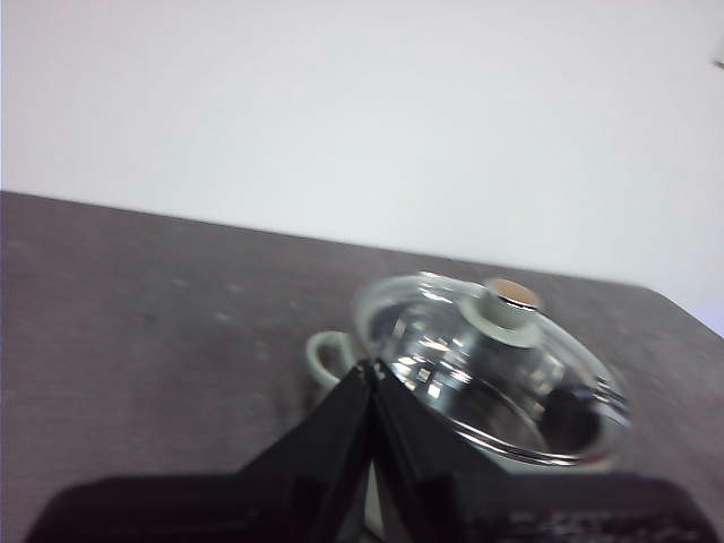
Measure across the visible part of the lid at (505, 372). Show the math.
True size: about 22.8 cm
Opposite edges: (401, 276), (600, 459)
Apparent size = sqrt((600 - 401)^2 + (459 - 276)^2) = 270 px
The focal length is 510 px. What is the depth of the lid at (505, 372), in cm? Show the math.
Distance from the camera = focal length * true size / apparent size = 510 * 22.8 / 270 = 43.1 cm
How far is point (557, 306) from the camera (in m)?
0.922
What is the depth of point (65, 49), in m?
0.635
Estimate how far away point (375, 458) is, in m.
0.113
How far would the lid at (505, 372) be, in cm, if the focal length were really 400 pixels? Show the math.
Distance from the camera = focal length * true size / apparent size = 400 * 22.8 / 270 = 33.8 cm
